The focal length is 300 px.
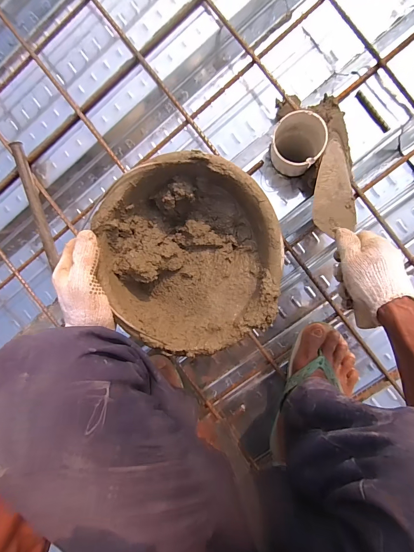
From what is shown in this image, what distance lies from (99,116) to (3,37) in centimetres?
27.1

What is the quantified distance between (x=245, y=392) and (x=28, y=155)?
611 mm

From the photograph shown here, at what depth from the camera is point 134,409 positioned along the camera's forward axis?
24.6cm

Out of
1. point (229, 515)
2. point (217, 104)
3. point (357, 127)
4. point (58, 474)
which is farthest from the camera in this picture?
point (217, 104)

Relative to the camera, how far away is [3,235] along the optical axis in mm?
605

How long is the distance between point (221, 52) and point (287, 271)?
42.9cm

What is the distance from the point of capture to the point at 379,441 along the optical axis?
0.182 metres

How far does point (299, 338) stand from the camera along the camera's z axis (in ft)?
1.756

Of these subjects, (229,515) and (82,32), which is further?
(82,32)

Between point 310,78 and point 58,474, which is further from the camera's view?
point 310,78

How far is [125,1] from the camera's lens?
579 mm

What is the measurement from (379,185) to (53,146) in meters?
0.620

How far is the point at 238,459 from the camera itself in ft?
1.323

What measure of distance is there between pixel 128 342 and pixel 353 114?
0.521 m

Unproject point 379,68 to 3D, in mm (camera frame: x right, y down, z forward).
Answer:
(285, -343, 498)

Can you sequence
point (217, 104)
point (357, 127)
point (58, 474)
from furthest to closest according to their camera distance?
point (217, 104), point (357, 127), point (58, 474)

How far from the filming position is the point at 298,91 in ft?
1.825

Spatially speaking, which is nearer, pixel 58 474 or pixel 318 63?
pixel 58 474

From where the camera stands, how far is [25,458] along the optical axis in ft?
0.645

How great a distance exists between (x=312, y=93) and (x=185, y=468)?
63.1 centimetres

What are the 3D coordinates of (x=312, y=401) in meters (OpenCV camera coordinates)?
(0.130, 0.154, 0.369)

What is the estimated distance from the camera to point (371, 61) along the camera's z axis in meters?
0.508

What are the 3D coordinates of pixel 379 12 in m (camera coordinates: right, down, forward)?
(0.311, -0.473, 0.541)
